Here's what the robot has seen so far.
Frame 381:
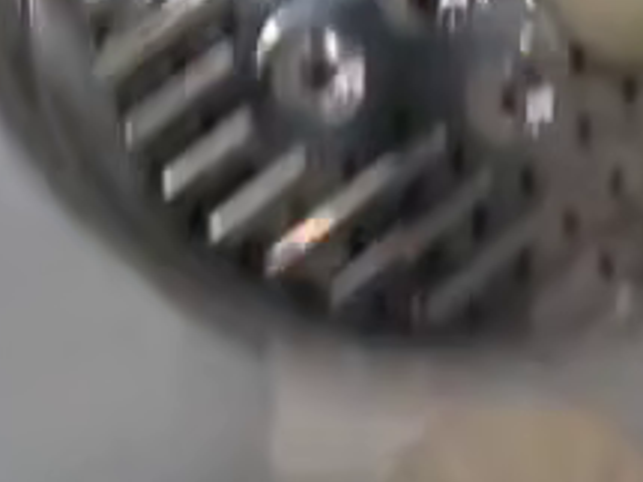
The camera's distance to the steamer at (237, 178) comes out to 376 mm.
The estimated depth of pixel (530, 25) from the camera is 371 mm.
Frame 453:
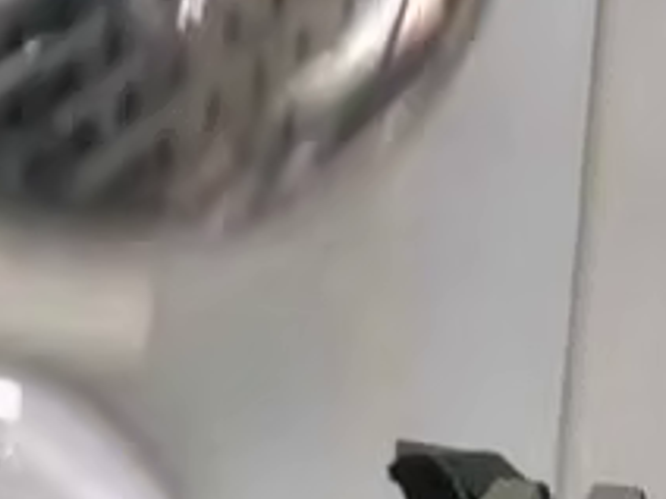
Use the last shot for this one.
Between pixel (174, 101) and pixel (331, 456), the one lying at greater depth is pixel (331, 456).
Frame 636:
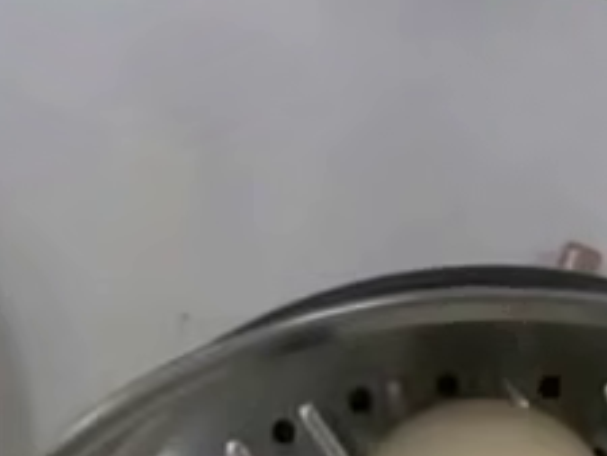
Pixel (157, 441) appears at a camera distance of 248 mm.
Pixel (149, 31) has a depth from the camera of 399 mm.
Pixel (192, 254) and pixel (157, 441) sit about 156 mm from each other.
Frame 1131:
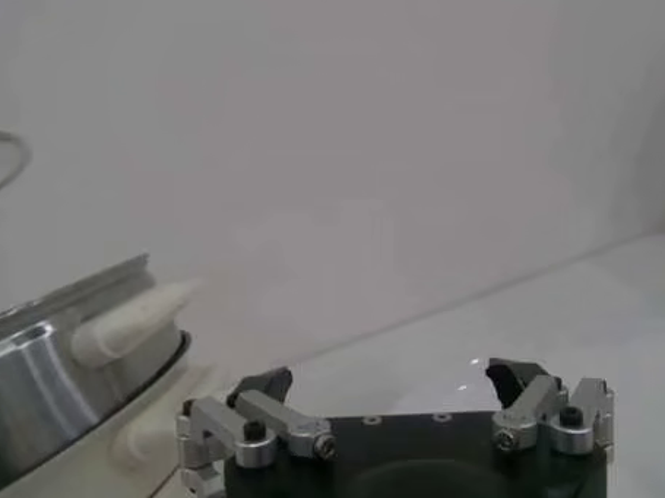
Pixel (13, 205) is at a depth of 670 mm.
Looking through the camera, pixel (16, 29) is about 592 mm away.
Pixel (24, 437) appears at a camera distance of 261 mm.
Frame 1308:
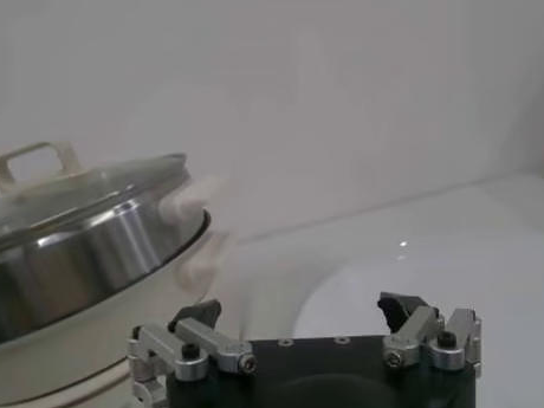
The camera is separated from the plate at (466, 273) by 439 mm.
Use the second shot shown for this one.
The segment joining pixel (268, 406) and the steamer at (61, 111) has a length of 249 mm.
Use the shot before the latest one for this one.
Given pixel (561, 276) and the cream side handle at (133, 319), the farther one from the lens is pixel (561, 276).
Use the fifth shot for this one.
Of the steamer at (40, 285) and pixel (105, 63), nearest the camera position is the steamer at (40, 285).
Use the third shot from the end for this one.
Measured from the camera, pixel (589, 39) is 378 mm away.
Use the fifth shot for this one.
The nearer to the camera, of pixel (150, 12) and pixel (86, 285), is pixel (86, 285).
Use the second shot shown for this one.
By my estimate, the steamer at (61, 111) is 402 mm from the camera.
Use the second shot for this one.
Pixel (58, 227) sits 392 mm from the camera.
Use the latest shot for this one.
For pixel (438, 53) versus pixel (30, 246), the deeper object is pixel (438, 53).
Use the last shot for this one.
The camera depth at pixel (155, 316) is 355 mm.
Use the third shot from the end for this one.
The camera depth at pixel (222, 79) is 396 mm.
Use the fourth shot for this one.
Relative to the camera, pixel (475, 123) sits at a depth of 565 mm.
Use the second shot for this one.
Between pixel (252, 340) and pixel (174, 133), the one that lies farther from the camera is pixel (252, 340).
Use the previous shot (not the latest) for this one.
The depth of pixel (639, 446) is 275 mm.
